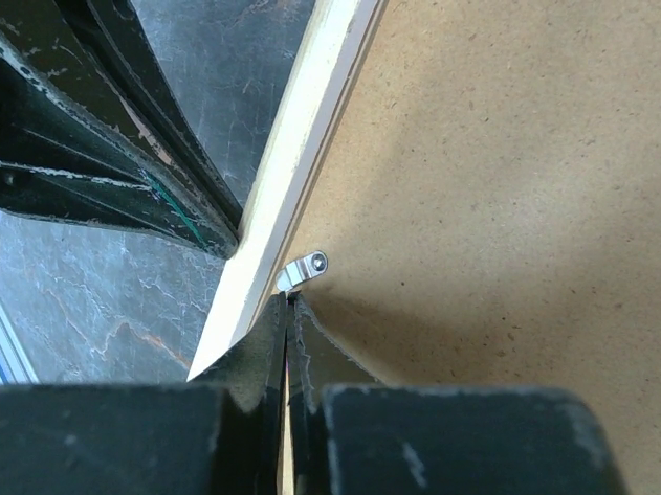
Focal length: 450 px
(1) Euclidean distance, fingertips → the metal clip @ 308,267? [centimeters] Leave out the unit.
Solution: 1.4
